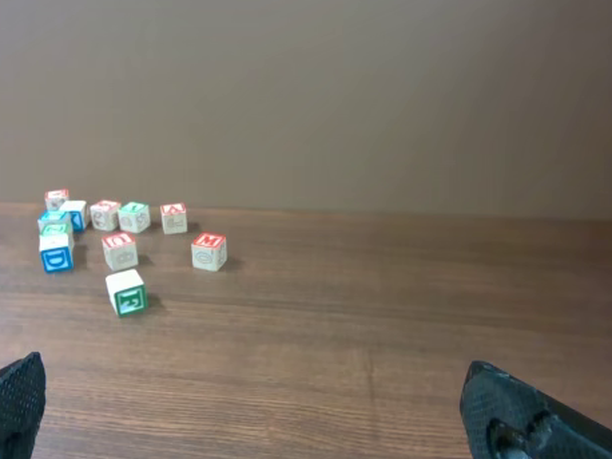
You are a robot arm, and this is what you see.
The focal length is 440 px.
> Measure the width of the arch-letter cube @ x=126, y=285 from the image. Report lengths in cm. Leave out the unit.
3
